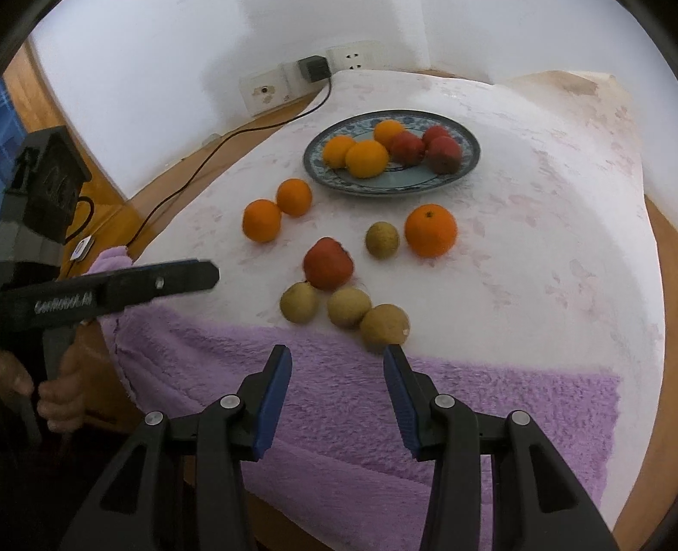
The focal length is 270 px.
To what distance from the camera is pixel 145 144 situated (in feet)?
1.236

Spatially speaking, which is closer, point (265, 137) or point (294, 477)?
point (294, 477)

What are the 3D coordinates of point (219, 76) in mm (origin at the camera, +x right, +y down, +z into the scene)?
(-220, -372, 349)

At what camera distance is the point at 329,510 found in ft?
0.287

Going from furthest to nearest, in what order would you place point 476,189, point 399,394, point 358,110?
point 358,110 → point 476,189 → point 399,394

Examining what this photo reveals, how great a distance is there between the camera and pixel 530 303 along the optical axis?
0.441 ft

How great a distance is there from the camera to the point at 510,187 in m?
0.193

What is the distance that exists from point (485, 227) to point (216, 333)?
0.208 metres

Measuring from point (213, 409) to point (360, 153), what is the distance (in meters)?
0.213

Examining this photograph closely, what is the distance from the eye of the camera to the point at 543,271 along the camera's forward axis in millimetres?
143

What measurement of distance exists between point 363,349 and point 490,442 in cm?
8.9

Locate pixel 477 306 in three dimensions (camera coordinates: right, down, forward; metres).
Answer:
(0.084, 0.018, 0.144)

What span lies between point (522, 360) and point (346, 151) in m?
0.218

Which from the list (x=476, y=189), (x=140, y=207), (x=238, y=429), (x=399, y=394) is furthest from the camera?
(x=140, y=207)

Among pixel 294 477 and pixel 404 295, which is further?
pixel 404 295

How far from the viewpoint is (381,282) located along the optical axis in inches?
6.69

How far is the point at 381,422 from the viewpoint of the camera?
11.6 centimetres

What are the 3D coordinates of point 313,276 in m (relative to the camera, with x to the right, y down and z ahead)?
(-0.016, 0.001, 0.161)

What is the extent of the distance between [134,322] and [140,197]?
1.229 feet

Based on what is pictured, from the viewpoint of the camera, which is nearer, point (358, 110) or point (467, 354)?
point (467, 354)

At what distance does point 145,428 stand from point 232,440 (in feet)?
0.095

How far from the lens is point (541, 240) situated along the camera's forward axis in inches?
6.15

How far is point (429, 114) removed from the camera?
0.260m
